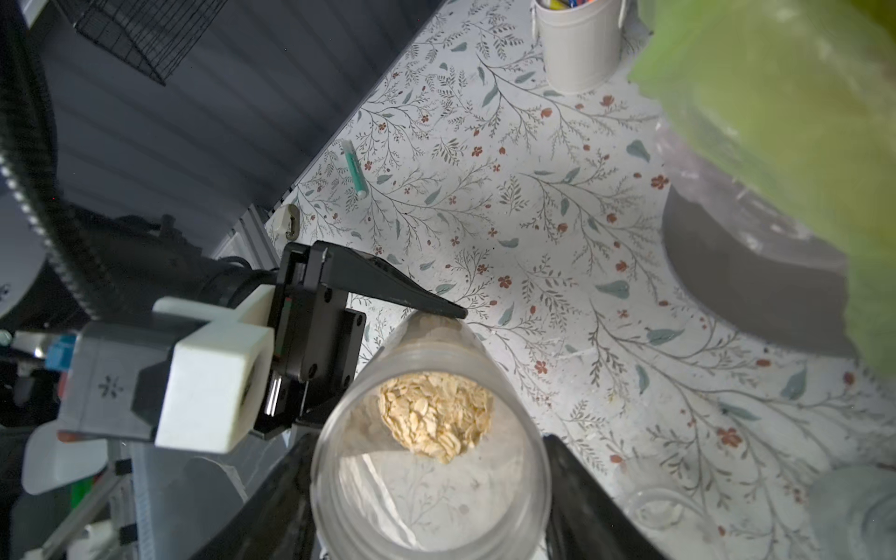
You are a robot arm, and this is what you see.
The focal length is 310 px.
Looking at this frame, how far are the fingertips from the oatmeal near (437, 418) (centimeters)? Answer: 4.6 cm.
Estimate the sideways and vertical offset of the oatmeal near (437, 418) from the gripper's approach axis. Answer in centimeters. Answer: 0.1 cm right / 2.8 cm down.
